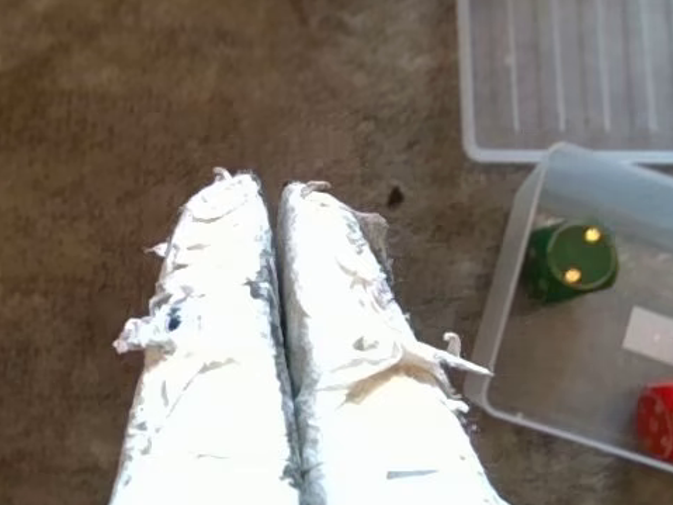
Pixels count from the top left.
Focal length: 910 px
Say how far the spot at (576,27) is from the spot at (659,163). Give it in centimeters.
roughly 11.5 cm
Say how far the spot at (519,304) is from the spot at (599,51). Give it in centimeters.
roughly 19.5 cm
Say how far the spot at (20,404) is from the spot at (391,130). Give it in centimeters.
roughly 32.5 cm
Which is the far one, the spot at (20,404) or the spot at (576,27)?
It would be the spot at (576,27).
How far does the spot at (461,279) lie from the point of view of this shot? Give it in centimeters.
About 65.4 cm from the camera.
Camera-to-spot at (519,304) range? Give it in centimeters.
The spot at (519,304) sits about 65.7 cm away.
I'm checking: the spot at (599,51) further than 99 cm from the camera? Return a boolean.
false
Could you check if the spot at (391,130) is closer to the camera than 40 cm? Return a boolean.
false
